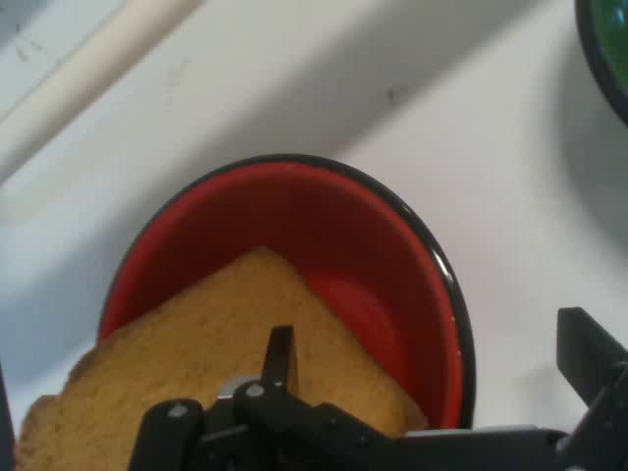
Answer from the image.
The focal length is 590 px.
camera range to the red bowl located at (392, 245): 221 mm
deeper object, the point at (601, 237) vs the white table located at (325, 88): the white table located at (325, 88)
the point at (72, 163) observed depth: 356 mm
